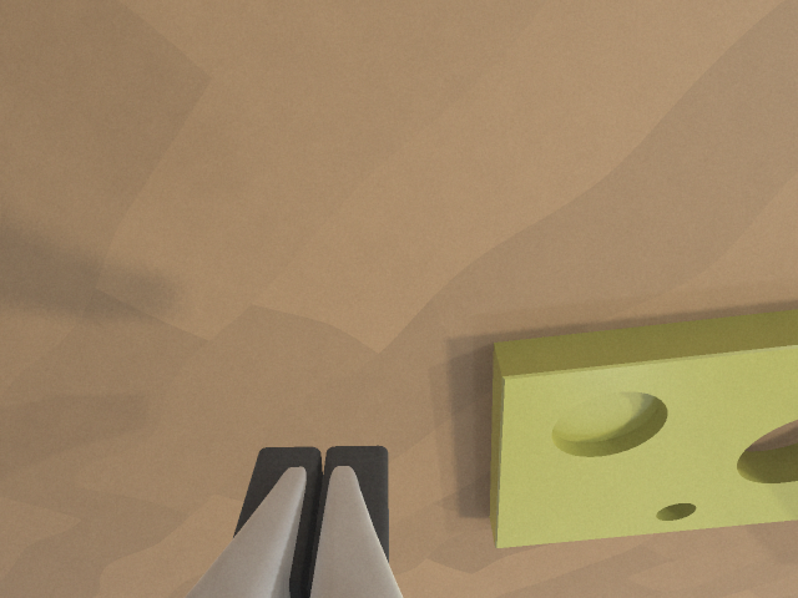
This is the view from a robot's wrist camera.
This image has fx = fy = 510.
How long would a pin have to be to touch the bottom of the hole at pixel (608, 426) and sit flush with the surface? Approx. 4 mm.
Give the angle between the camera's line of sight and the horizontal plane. Approx. 48 degrees.
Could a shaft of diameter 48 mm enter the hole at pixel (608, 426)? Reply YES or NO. NO.
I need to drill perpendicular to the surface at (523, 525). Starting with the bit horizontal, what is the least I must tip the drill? Approx. 90 degrees.
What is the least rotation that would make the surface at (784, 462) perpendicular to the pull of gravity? Approx. 90 degrees.
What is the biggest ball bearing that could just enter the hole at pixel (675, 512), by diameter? Approx. 12 mm.
